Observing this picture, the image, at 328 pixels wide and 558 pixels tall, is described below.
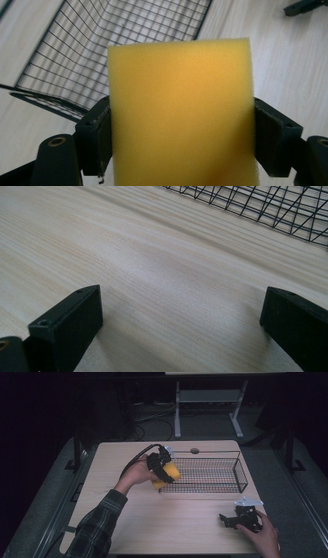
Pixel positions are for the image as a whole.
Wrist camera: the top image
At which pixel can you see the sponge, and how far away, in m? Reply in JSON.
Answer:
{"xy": [182, 112], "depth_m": 0.078}

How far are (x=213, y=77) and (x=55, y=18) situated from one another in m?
0.18

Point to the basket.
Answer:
[117, 43]

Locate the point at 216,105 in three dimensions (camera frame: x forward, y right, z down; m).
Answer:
(0.079, 0.025, 0.006)

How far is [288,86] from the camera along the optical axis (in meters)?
0.24

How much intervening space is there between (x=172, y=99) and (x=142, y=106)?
1.4cm

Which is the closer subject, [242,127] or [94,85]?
[242,127]

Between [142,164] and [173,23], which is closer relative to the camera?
[142,164]

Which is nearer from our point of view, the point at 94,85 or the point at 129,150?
the point at 129,150

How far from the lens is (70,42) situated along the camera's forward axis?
0.820 ft

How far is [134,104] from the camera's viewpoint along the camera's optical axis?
7.8 centimetres

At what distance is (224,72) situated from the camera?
0.08m

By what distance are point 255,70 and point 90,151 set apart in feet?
0.81

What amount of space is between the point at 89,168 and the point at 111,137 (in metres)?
0.02

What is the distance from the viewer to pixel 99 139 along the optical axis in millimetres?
68

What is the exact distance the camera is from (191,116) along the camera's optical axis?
7.8cm

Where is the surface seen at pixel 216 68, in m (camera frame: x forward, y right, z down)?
(0.078, 0.025, -0.011)

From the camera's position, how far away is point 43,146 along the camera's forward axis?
2.39 inches

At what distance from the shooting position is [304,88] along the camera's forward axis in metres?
0.24
